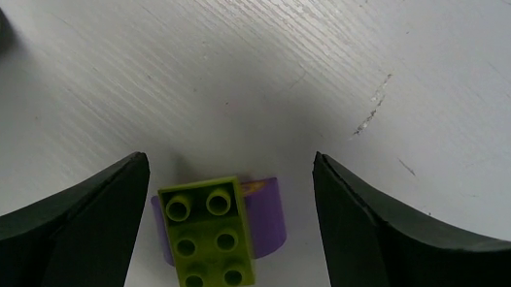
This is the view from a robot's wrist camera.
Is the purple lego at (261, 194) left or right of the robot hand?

Relative to my fingers, the purple lego at (261, 194) is on my right.

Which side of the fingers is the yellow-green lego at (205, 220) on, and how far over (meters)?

The side offset from the fingertips to the yellow-green lego at (205, 220) works out to 0.009 metres to the left.

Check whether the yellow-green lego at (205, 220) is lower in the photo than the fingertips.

Yes.

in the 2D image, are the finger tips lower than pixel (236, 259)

No.

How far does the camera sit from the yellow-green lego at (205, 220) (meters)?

The distance between the camera and the yellow-green lego at (205, 220) comes out to 0.148 metres.

